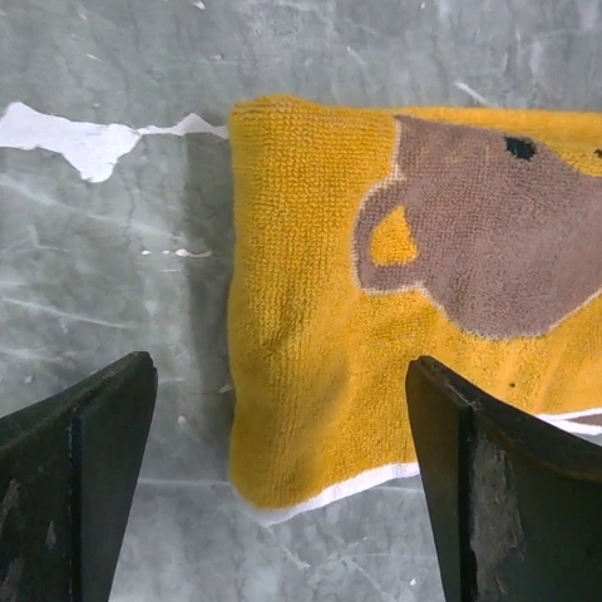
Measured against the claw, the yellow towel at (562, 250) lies right.
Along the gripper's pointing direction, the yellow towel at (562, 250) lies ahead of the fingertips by 5.7 centimetres.
